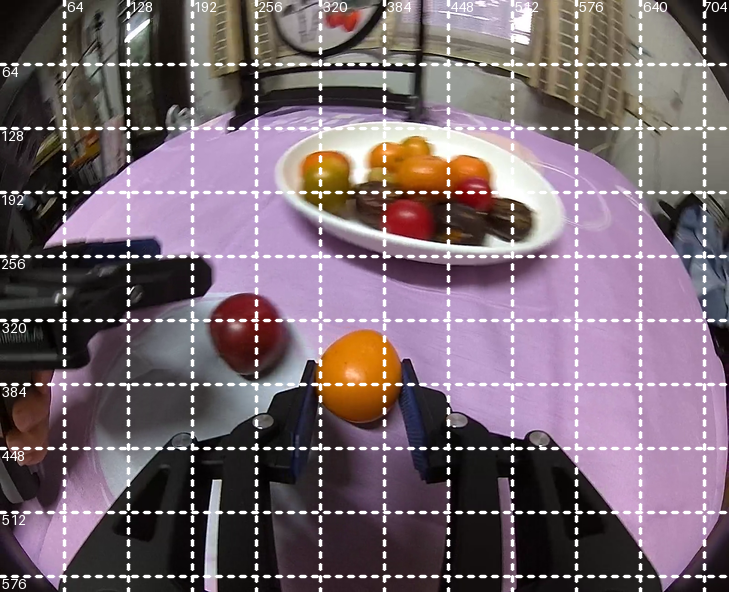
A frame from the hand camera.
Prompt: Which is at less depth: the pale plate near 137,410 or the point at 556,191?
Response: Looking at the pale plate near 137,410 and the point at 556,191, the camera sits closer to the pale plate near 137,410.

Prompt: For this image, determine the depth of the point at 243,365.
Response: The point at 243,365 sits 11 centimeters from the camera.

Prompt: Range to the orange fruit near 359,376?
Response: The distance between the camera and the orange fruit near 359,376 comes out to 10 centimeters.

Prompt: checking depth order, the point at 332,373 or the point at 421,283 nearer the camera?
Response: Of the point at 332,373 and the point at 421,283, the shallower in depth is the point at 332,373.

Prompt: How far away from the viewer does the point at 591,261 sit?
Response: Seen from the camera, the point at 591,261 lies at a depth of 18 centimeters.

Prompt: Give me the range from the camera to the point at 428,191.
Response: The point at 428,191 is at a depth of 17 centimeters.

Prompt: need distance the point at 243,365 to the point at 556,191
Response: Between the point at 243,365 and the point at 556,191, the distance is 34 centimeters.

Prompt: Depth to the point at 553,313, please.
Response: The point at 553,313 has a depth from the camera of 15 centimeters.

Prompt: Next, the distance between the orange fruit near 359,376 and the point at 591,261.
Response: Measured in 3D, the distance from the orange fruit near 359,376 to the point at 591,261 is 22 centimeters.

